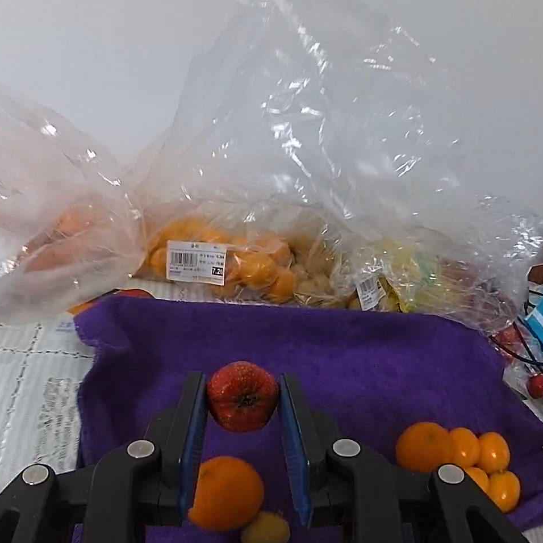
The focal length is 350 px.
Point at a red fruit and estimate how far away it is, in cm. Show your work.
Position in the image: (242, 397)
Opposite edges: (243, 360), (243, 433)
Apparent size = 433 − 360 = 73 px
Actual size ≈ 2.4 cm
Depth = focal length × actual size / apparent size = 350 × 2.4 / 73 = 11.5 cm
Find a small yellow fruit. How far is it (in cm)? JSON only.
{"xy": [265, 532], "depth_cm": 14.6}
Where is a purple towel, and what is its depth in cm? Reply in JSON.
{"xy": [360, 354], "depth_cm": 28.8}
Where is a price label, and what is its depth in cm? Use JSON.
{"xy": [196, 263], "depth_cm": 31.3}
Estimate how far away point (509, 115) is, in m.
0.345
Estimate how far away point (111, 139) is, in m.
0.345
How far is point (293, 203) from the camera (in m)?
0.149
